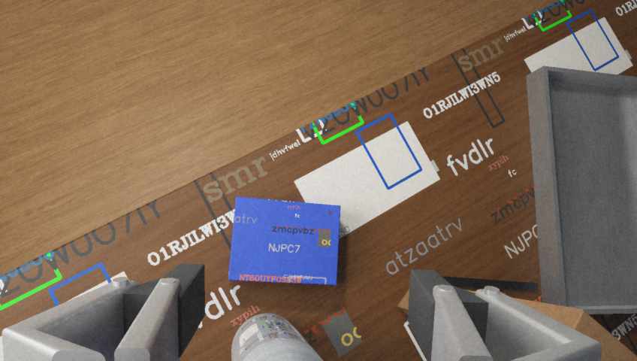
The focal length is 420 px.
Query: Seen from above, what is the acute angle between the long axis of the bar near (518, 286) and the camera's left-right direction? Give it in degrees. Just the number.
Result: 4
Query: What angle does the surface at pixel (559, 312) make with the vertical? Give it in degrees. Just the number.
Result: 0
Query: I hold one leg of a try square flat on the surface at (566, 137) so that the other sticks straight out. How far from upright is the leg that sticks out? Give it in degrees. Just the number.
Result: 0
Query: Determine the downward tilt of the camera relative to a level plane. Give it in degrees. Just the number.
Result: 75
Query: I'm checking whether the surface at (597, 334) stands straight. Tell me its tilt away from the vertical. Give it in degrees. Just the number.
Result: 90
